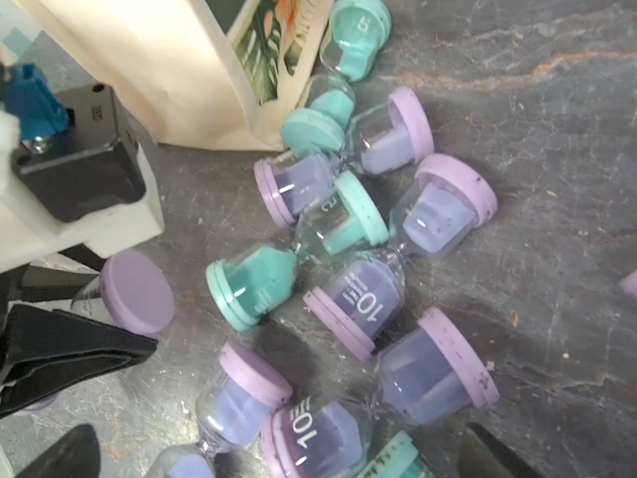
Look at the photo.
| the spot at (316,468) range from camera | 160 millimeters |
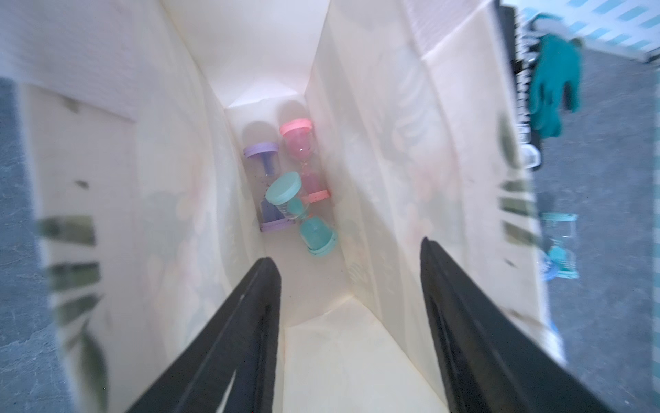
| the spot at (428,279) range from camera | 86 millimeters |
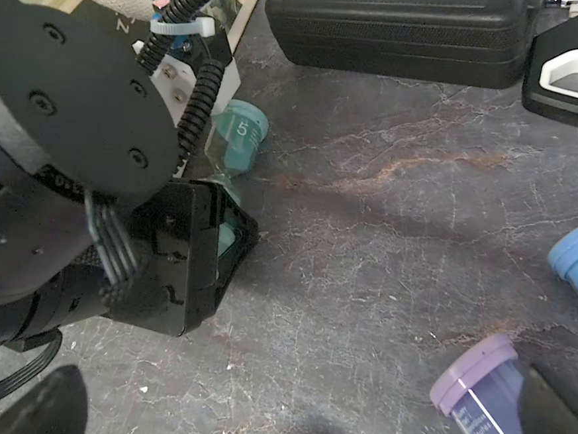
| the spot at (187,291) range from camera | 215 millimeters |
